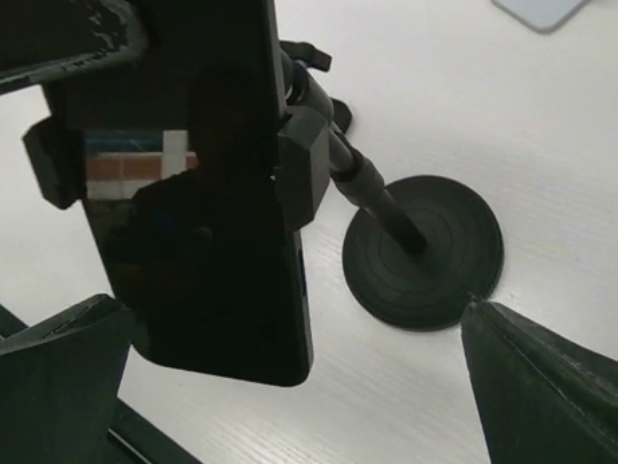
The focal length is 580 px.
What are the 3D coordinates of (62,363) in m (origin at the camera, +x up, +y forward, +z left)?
(-0.024, 0.106, 0.046)

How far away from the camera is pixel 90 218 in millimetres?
186

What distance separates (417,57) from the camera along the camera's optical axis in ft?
1.554

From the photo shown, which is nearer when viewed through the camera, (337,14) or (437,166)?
(437,166)

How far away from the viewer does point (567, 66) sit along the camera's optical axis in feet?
1.398

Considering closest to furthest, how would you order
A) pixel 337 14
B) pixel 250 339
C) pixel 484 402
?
pixel 484 402, pixel 250 339, pixel 337 14

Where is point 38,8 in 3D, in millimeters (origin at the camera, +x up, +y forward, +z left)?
(55, 141, 66)

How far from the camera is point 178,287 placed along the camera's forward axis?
192 millimetres

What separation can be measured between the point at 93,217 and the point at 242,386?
27.4cm

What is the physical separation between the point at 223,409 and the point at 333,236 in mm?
154

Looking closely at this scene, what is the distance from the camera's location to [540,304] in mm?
378

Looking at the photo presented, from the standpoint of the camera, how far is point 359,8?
511mm

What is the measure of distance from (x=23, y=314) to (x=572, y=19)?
528mm

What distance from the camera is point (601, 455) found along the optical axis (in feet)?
0.268

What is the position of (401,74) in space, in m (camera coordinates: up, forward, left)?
(0.128, 0.473, -0.075)

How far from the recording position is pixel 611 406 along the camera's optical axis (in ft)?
0.261

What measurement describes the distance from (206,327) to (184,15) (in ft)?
0.338

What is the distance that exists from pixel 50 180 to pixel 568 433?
153 millimetres

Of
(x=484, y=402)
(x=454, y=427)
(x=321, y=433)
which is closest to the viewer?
(x=484, y=402)

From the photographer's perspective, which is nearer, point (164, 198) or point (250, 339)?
point (164, 198)

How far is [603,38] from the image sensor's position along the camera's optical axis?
1.390 ft

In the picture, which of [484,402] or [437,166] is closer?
[484,402]

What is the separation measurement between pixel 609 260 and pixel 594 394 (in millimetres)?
326
